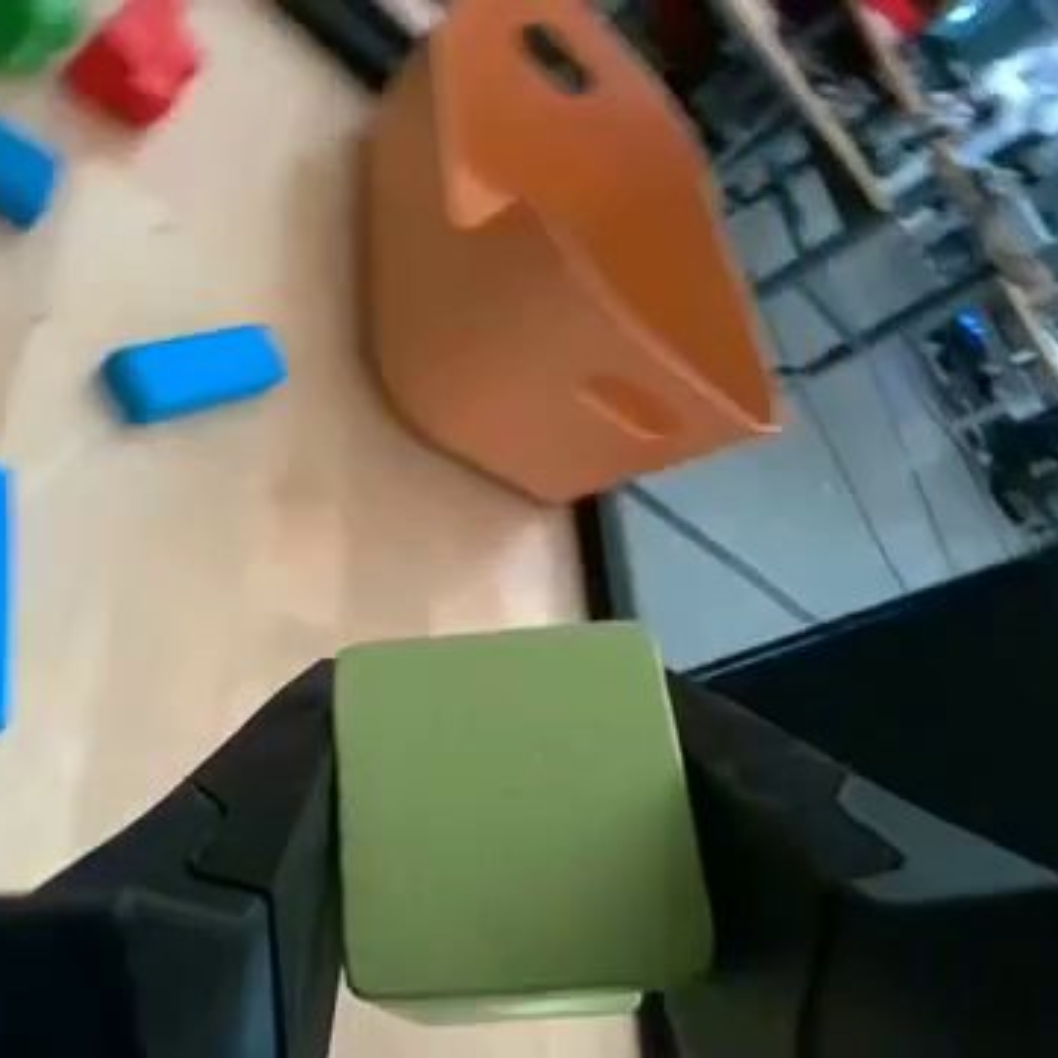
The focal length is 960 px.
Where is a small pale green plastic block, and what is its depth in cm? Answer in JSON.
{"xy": [515, 821], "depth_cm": 7.9}
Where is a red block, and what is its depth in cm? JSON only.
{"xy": [130, 72], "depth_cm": 37.5}
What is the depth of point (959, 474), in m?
5.264
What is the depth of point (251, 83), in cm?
48.0
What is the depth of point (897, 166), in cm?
322.2
